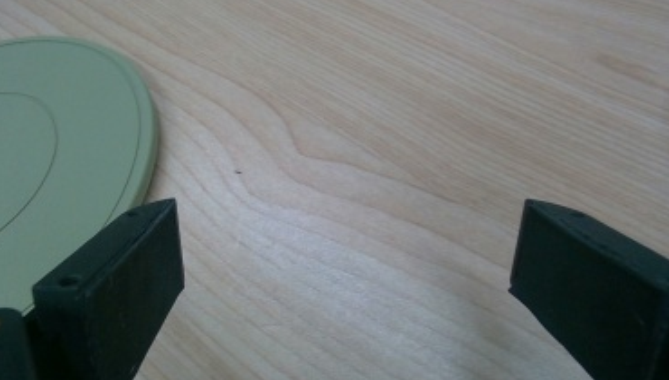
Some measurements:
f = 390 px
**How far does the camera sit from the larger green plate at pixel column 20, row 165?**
About 14.7cm.

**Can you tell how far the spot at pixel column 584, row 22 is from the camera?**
About 17.7cm.

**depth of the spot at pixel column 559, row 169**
About 14.2cm.

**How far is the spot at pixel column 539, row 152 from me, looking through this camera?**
About 14.6cm.

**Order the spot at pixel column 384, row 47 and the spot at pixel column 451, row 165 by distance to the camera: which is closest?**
The spot at pixel column 451, row 165.

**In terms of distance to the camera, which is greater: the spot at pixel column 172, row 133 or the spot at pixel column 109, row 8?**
The spot at pixel column 109, row 8.

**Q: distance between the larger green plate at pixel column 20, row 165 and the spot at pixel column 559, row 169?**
About 20.2cm.

